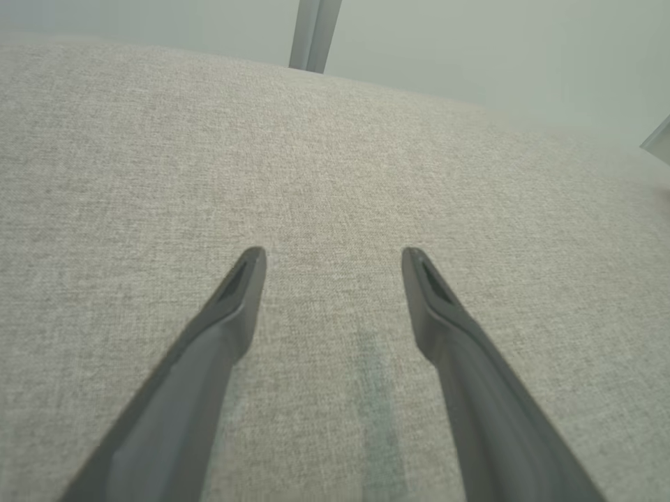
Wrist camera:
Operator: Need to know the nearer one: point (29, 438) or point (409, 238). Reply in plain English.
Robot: That would be point (29, 438).
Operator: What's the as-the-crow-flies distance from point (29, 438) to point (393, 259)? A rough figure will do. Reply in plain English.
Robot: About 140mm, straight-line.
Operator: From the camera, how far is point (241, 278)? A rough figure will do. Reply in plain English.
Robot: Maybe 90mm.
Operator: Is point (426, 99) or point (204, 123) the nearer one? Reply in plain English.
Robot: I'd say point (204, 123).
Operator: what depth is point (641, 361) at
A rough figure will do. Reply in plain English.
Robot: The depth is 166mm.
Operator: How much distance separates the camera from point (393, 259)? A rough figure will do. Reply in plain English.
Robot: About 161mm from the camera.
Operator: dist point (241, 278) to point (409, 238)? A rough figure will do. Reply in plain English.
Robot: That's roughly 106mm.
